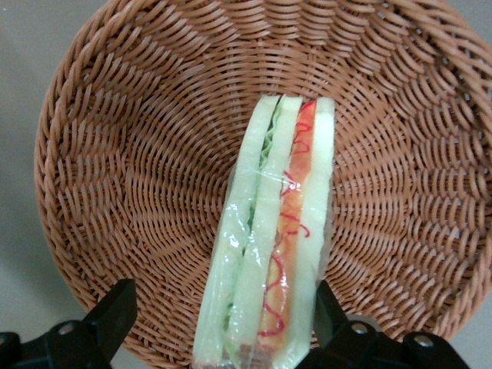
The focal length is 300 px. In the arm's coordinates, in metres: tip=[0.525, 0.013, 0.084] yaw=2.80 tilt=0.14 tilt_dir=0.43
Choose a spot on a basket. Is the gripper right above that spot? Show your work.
Basket: at (159, 81)
Where the gripper would land: (225, 283)
Gap right in the image ~ -0.054 m
Gap up in the image ~ 0.111 m
Image right, in the arm's axes = (cos(yaw), sin(yaw)) = (cos(2.80), sin(2.80)) = (-0.942, 0.335)
Image up, in the arm's axes = (-sin(yaw), cos(yaw)) = (-0.335, -0.942)
Move = gap right * image right + gap up * image up = -0.054 * (-0.942, 0.335) + 0.111 * (-0.335, -0.942) = (0.014, -0.123) m
Goal = tip + move = (0.525, 0.013) + (0.014, -0.123) = (0.539, -0.110) m
Length of the move = sqrt(0.014**2 + (-0.123)**2) = 0.124 m
Lined up (within 0.02 m)? 0.124 >= 0.02, so no
